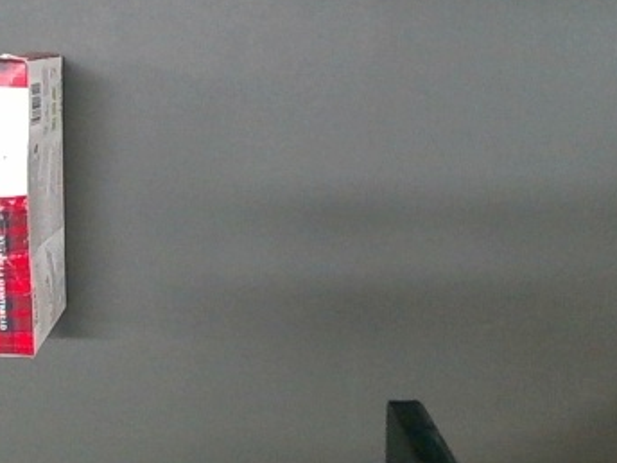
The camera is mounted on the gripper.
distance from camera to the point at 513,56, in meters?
0.531
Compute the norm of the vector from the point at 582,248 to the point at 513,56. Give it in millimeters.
165
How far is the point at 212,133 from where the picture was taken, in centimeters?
52.1
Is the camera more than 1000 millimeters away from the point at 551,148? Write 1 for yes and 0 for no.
0
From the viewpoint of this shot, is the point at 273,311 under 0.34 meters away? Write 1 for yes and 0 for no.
0
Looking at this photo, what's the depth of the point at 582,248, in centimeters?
58.1
